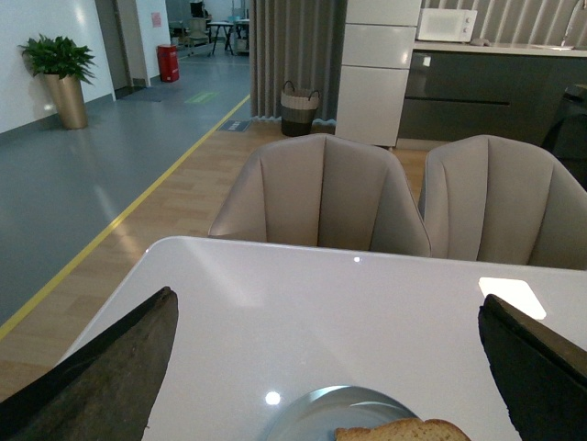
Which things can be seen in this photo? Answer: There is a white table, two padded chairs, a plate, bread, a plant in a tall pot, a basket, a fridge, a microwave, dark cabinets and a curtain.
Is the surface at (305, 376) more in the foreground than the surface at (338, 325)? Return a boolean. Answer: true
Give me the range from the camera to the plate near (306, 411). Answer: 43.1 cm
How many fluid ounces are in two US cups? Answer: Two US cups hold 16 US fluid ounces.
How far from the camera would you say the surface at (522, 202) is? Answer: 85.1 cm
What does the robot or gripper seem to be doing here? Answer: It seems to be handling a slice of bread at a plate on the table, though whether it is picking it up or putting it down isn't clear.
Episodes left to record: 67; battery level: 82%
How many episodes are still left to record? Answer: There are 67 episodes left to record.
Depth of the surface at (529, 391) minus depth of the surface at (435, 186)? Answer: -73.2 cm
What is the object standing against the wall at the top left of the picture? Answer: A potted plant
